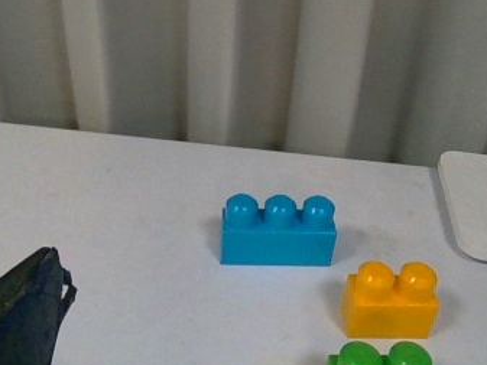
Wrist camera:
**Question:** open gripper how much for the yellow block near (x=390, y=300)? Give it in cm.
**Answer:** About 7.0 cm across.

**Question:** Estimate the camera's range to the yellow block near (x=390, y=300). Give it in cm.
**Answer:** The camera is 42.5 cm from the yellow block near (x=390, y=300).

